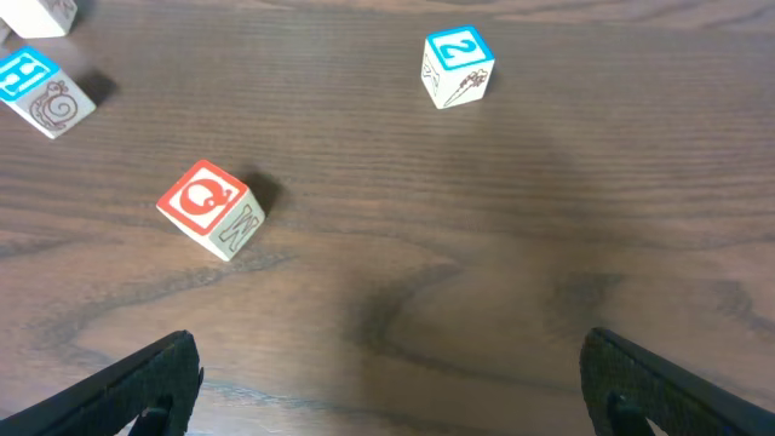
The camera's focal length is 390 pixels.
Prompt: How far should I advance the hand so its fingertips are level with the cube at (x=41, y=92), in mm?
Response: 140 mm

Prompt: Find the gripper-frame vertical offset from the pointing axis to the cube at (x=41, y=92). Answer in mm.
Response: Up: 45 mm

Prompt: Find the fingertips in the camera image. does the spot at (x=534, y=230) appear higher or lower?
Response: Higher

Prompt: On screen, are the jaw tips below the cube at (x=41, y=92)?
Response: Yes

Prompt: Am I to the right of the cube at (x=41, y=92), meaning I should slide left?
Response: Yes

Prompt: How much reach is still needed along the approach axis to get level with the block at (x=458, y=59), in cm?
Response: 15.2 cm

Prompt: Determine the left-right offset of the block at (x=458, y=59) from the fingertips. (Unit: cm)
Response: Right: 3.9 cm

